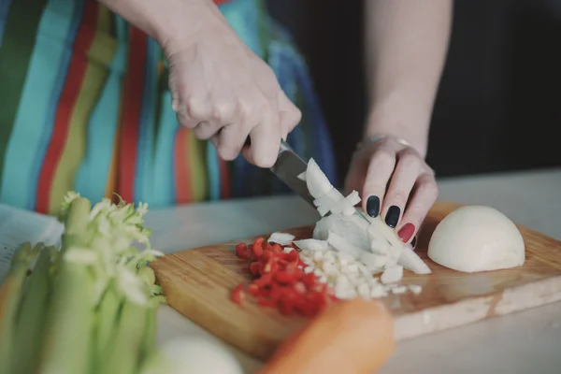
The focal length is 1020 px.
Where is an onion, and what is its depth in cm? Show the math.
Location: (477, 240)
Edges: (430, 239), (524, 243)
Size in pixels = √((524 - 430)² + (243 - 239)²) = 94 px
True size ≈ 8.1 cm
Depth = focal length · true size / size in pixels = 1020 · 8.1 / 94 = 87.9 cm
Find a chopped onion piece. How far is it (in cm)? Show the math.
Location: (316, 180)
Edges: (309, 159), (322, 195)
Size in pixels = √((322 - 309)² + (195 - 159)²) = 38 px
True size ≈ 3.5 cm
Depth = focal length · true size / size in pixels = 1020 · 3.5 / 38 = 93.9 cm
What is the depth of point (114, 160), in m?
1.11
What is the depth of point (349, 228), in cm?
90.1
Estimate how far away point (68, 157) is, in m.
1.08
